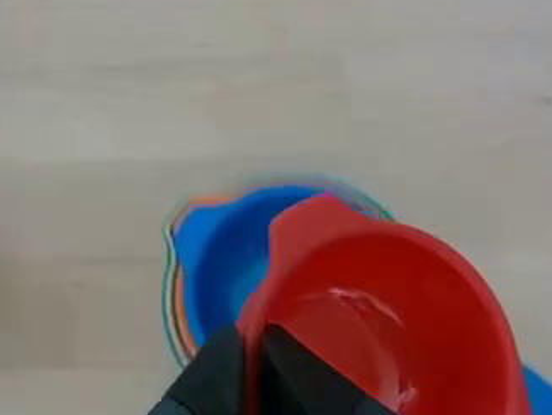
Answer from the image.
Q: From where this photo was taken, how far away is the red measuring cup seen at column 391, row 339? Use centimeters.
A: Roughly 13.6 cm.
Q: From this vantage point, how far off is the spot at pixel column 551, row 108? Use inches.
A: 10.3 in or so.
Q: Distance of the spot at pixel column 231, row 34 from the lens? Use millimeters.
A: The depth is 271 mm.
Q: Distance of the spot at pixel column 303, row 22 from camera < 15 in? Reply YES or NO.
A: YES
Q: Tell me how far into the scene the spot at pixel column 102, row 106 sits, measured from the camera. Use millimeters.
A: Maybe 260 mm.
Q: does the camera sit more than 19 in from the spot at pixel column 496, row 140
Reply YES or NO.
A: NO
